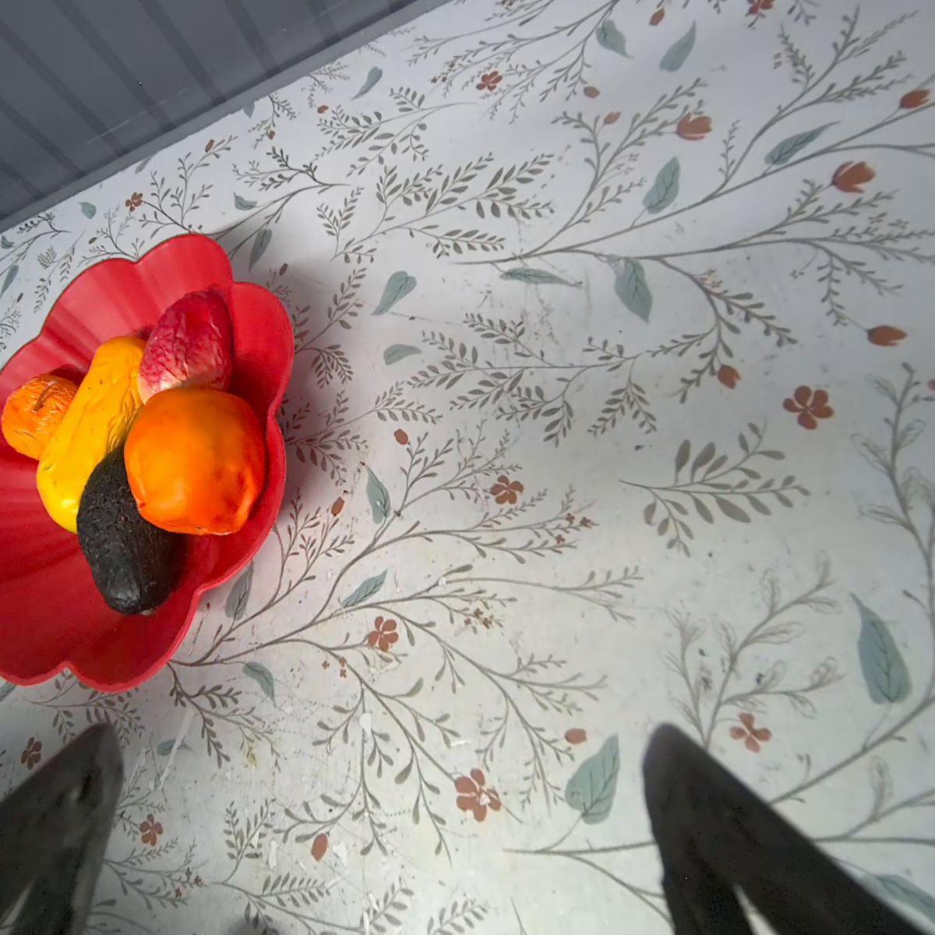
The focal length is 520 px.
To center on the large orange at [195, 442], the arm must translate left.
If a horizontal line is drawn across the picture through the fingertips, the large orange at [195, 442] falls above it.
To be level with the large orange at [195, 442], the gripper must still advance 173 mm.
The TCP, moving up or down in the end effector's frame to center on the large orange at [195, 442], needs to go 21 mm down.
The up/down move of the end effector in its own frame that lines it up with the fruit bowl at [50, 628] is 127 mm down.
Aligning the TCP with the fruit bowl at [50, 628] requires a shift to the left.
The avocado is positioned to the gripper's left.
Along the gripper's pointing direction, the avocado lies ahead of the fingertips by 168 mm.
